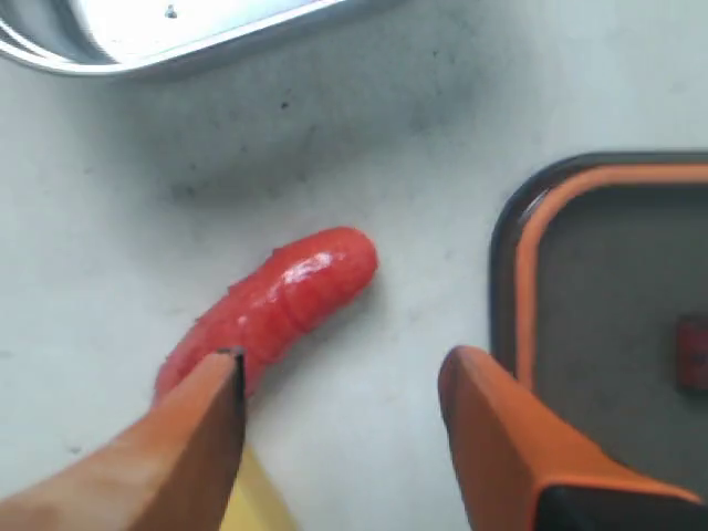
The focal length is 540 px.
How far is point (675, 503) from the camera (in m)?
0.07
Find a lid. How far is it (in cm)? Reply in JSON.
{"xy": [620, 300], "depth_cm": 20.5}
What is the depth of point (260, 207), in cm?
18.5
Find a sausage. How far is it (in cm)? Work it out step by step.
Location: (279, 302)
Edges: (231, 285), (288, 347)
Size in the image = sqrt((288 - 231)**2 + (347 - 285)**2) = 84 px
Real size ~ 2.6 cm
Distance from the camera = focal length * real size / size in the image = 540 * 2.6 / 84 = 16.7 cm
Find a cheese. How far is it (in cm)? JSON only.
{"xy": [260, 501], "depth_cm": 17.4}
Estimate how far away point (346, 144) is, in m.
0.19
